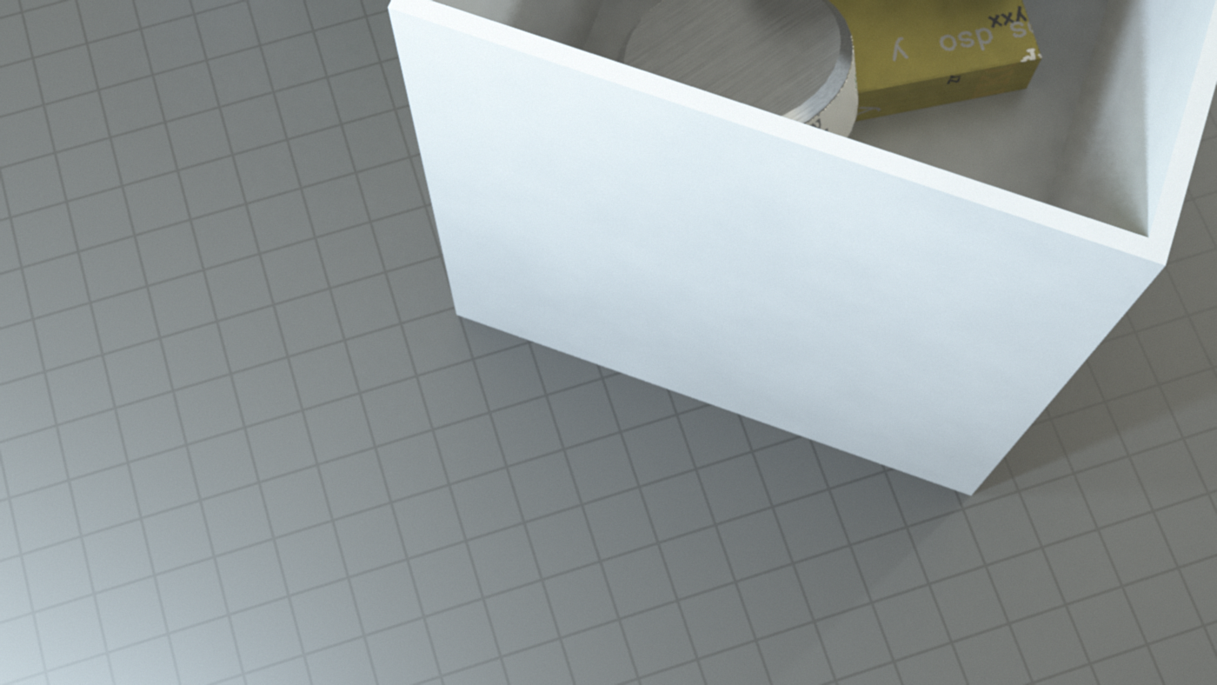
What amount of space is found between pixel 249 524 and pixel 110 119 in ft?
0.570

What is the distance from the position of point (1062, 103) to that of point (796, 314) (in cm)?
20.8

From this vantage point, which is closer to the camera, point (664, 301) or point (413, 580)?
point (664, 301)

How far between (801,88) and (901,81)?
0.229 ft

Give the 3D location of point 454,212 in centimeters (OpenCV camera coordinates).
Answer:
(-4.9, -4.1, 53.5)

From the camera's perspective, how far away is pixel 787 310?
1.674 feet

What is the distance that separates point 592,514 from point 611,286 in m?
0.100

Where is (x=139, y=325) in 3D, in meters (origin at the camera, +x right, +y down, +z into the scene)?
(-0.175, -0.006, 0.627)

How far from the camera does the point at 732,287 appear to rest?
20.03 inches

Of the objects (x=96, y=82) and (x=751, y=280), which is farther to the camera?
(x=96, y=82)

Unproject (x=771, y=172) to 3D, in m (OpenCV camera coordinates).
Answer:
(0.042, -0.043, 0.430)

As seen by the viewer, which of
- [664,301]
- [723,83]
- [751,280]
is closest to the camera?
[751,280]

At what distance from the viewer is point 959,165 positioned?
2.126 feet

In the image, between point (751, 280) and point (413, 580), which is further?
point (413, 580)

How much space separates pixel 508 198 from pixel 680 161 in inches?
3.22

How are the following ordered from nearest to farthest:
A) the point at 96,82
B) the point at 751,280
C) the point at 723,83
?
the point at 751,280, the point at 723,83, the point at 96,82

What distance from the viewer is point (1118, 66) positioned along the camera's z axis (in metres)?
0.570

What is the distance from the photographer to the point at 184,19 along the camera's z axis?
2.200ft

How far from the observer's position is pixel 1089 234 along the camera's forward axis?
40.3 cm

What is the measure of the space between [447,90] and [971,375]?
0.585 feet

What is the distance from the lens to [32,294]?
63.1 cm

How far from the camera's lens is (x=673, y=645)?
589 millimetres

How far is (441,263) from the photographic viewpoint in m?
0.636
